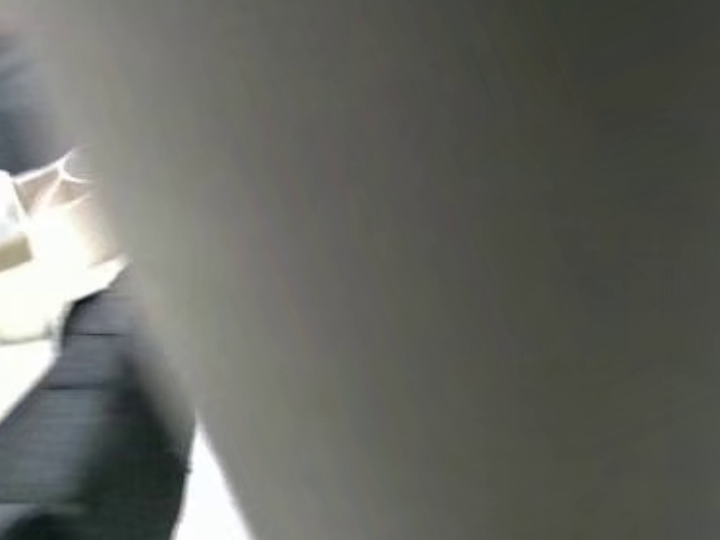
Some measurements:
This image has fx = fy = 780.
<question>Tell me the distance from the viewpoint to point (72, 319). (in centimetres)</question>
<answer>8.2 cm or so.</answer>
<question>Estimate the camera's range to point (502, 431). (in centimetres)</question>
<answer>Close to 5.6 cm.</answer>
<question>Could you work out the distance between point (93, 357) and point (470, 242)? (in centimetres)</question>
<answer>Around 4.3 cm, point to point.</answer>
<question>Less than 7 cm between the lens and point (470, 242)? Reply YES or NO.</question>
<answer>YES</answer>
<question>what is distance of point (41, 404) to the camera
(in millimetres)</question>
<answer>Looks like 70 mm.</answer>
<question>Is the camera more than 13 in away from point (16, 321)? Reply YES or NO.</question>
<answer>NO</answer>
